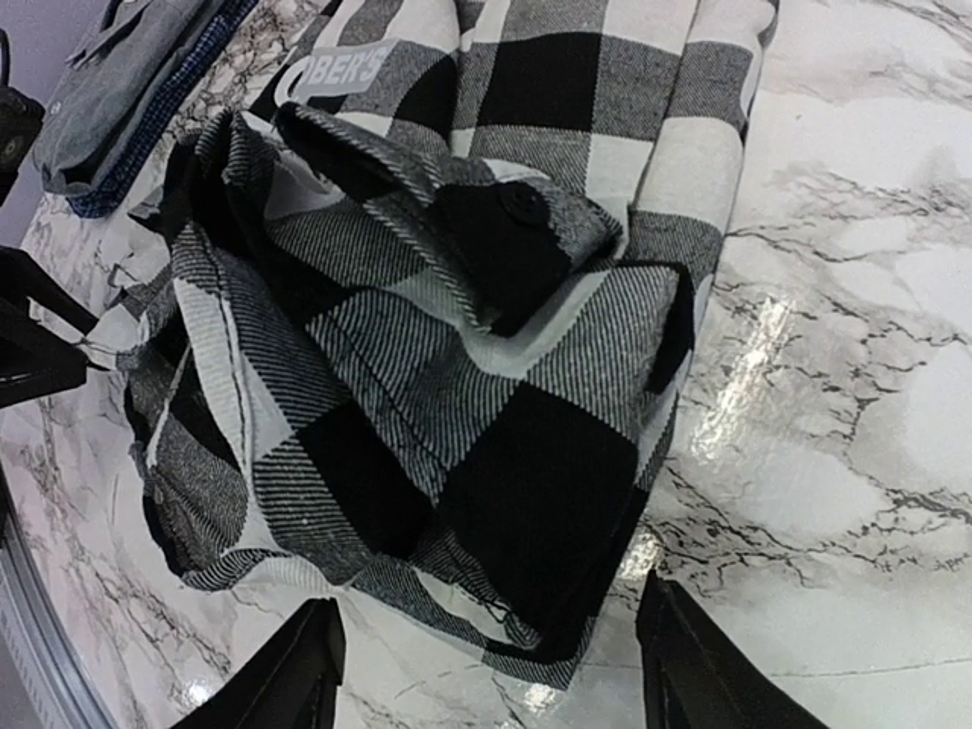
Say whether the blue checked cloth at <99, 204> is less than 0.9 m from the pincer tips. yes
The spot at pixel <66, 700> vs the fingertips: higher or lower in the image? lower
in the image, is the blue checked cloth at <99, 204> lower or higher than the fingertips higher
